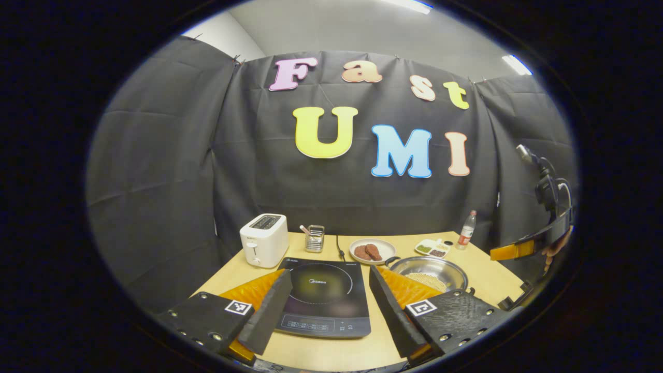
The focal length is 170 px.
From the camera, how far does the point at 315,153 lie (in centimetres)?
66.1

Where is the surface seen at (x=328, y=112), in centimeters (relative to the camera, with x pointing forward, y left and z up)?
(63.7, 1.1, 37.9)

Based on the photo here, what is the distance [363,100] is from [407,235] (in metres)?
0.732

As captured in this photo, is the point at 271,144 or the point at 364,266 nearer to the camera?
the point at 364,266

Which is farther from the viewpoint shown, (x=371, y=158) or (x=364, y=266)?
(x=371, y=158)

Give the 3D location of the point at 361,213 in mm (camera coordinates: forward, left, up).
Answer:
(699, -130, -113)

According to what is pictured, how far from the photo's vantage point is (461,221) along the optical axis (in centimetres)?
68.7

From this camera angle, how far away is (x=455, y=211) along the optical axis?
0.686m

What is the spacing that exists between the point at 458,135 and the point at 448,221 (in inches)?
20.37

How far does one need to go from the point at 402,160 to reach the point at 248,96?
819 mm

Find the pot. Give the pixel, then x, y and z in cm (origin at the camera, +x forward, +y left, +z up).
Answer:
(414, 265), at (41.0, -25.4, -26.0)

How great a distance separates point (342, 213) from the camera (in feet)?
2.303

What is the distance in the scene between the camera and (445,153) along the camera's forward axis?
0.648 meters

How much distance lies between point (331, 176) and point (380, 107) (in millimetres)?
418

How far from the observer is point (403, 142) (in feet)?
2.119

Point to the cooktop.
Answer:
(324,295)

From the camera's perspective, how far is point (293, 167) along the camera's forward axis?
26.82 inches

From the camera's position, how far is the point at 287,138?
0.662m
